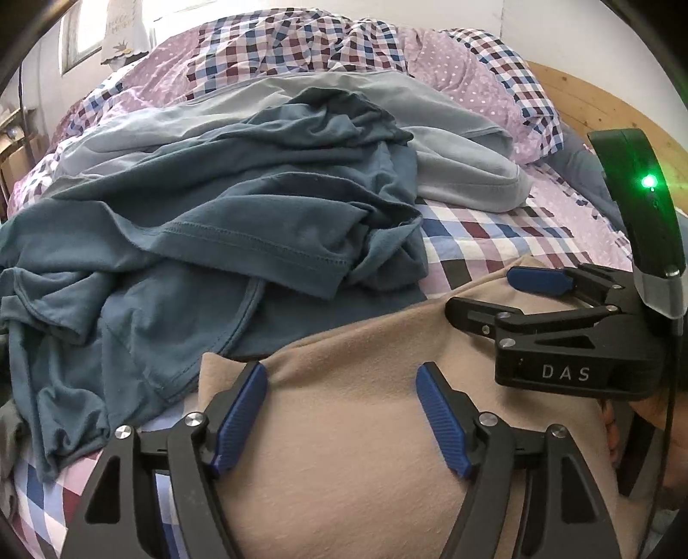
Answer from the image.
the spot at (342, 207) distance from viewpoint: 0.139 m
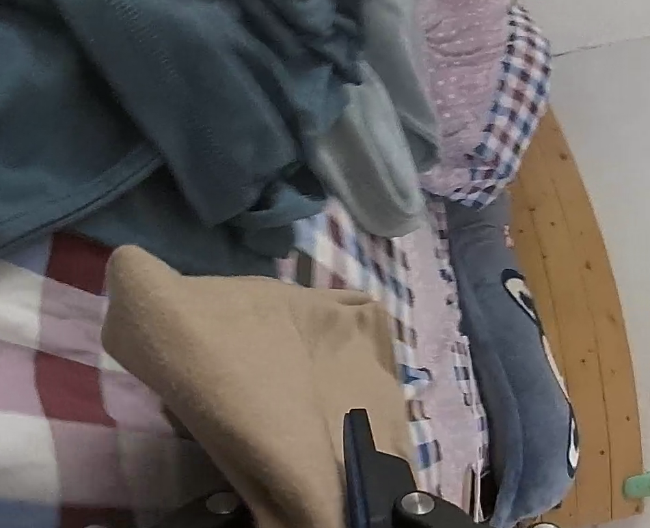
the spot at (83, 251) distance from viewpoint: 0.126 m
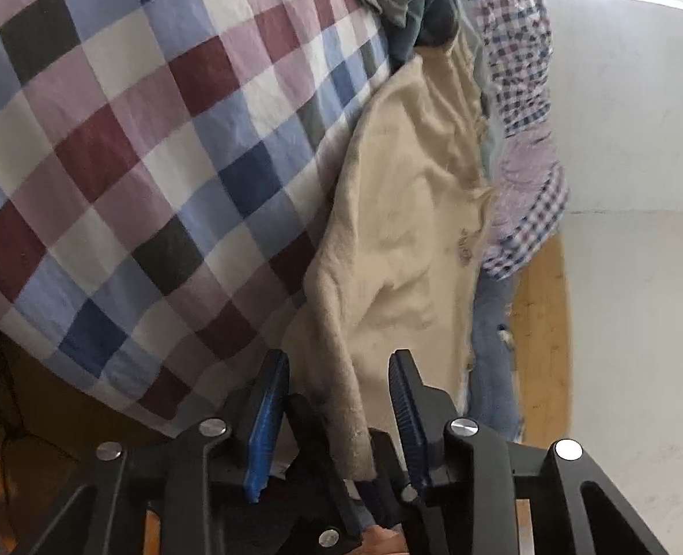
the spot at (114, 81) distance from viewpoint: 0.084 m
